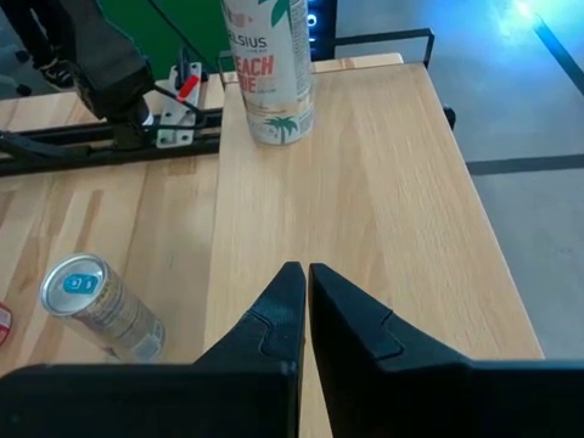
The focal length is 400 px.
Distance of the surface at (455, 320) from camera < 50 centimeters?
Yes.
Estimate how far from the lens the surface at (454, 46) is.
206.3 centimeters.
Which lies at the greater depth: the surface at (378, 168) or the surface at (6, 40)?
The surface at (6, 40).
Which lies at the greater depth: the surface at (403, 175) or the surface at (431, 295)?
The surface at (403, 175).
From this vantage point, how far off is the surface at (448, 146)?
32.3 centimeters.
